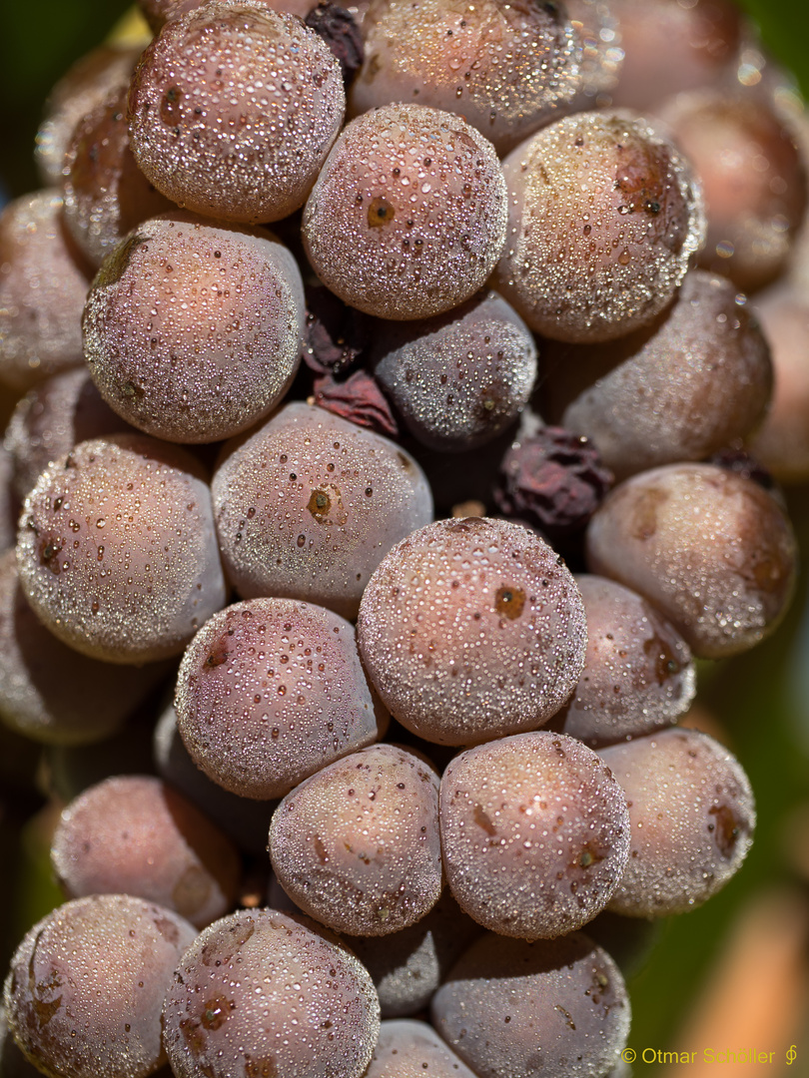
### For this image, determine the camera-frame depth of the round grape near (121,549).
3.0 inches

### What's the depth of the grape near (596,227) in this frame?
3.0 inches

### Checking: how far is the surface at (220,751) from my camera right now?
2.9 inches

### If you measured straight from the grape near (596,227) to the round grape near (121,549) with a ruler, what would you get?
1.4 inches

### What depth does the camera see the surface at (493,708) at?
2.8 inches

